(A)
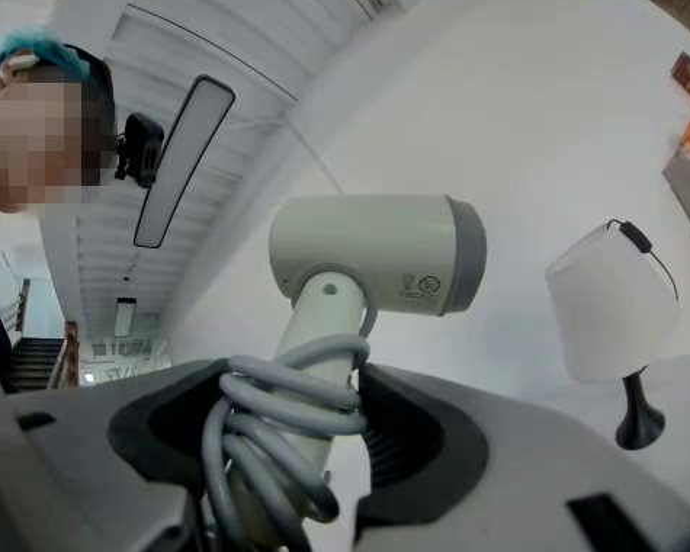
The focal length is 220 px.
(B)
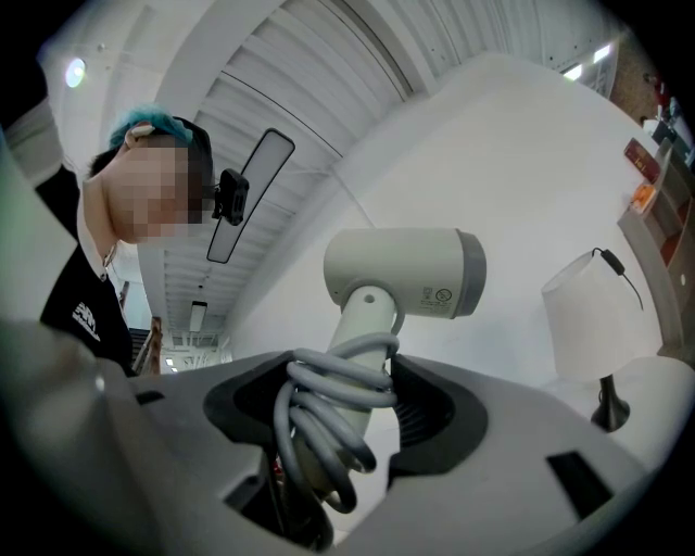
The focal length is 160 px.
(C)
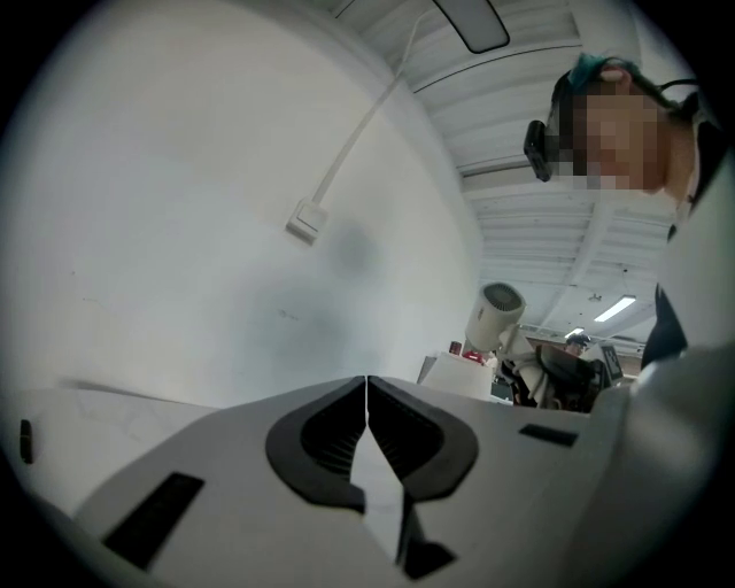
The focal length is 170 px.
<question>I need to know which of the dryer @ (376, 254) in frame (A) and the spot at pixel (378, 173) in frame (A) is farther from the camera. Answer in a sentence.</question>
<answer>The spot at pixel (378, 173) in frame (A), it's more distant.</answer>
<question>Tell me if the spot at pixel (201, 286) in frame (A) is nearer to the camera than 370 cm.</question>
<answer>yep</answer>
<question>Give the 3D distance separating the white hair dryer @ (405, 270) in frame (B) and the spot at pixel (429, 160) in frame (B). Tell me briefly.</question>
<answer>Close to 100.6 cm.</answer>
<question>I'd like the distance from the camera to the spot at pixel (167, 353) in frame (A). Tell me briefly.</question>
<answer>About 238.2 cm.</answer>
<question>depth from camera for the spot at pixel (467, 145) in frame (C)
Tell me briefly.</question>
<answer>Looks like 97.8 cm.</answer>
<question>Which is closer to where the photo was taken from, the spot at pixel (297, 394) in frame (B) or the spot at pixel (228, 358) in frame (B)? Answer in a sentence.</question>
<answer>The spot at pixel (297, 394) in frame (B) is nearer the lens.</answer>
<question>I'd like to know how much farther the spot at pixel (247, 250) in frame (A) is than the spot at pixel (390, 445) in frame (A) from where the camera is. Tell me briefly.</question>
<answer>Looks like 128.1 cm.</answer>
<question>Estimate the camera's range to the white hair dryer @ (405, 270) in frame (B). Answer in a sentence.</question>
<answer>I'd estimate 10.1 cm.</answer>
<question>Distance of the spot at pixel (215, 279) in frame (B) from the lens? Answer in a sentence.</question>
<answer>It's roughly 189.9 cm from the lens.</answer>
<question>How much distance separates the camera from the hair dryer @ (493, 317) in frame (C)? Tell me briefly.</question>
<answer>Around 21.4 cm.</answer>
